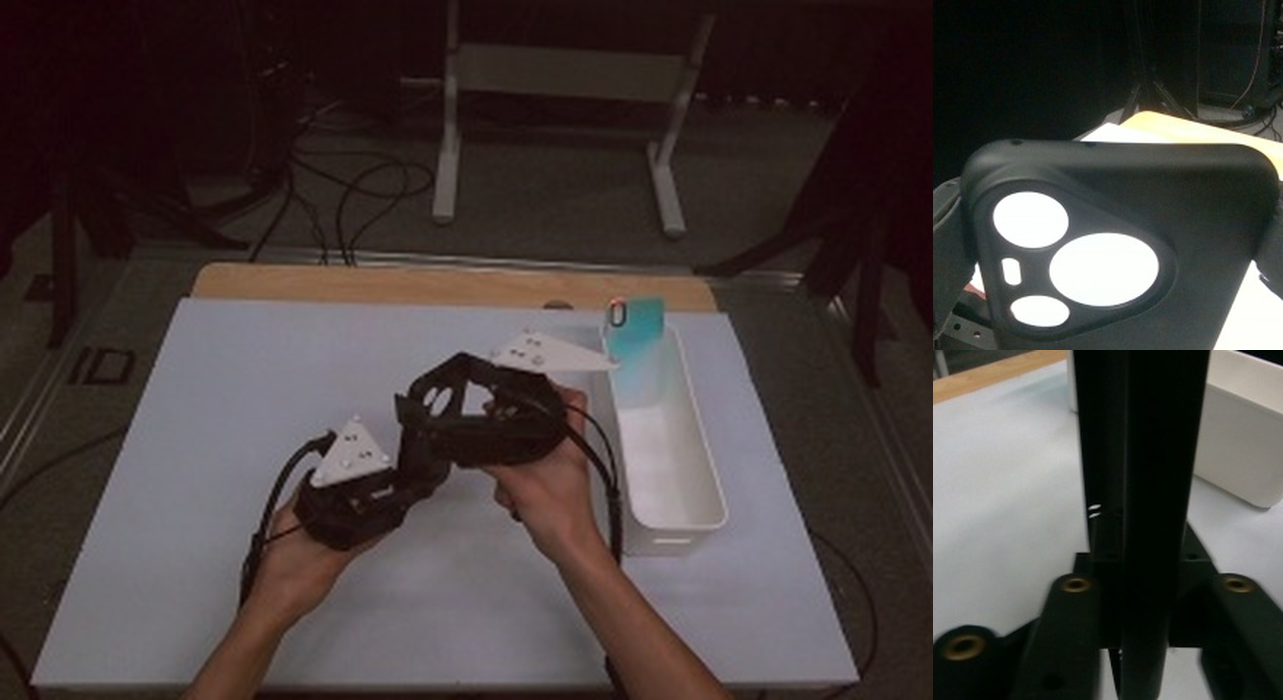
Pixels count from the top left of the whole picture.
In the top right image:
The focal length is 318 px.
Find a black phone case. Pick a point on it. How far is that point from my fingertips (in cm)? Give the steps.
Where the fingertips would meet: at (1104, 192), depth ≈ 11.2 cm
Black phone case: at (1121, 241), depth ≈ 8.1 cm
Forward = object depth - fingertip depth = 8.1 - 11.2 = -3.1 cm
Right of the fingertips ≈ 0.2 cm
Down from the fingertips ≈ 1.1 cm
Straight-line distance = √(forward² + right² + down²) = √((-3.1)² + 0.2² + 1.1²) = 3.3 cm
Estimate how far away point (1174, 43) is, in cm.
139.3
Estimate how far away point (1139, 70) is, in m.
1.483
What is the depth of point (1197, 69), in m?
1.423
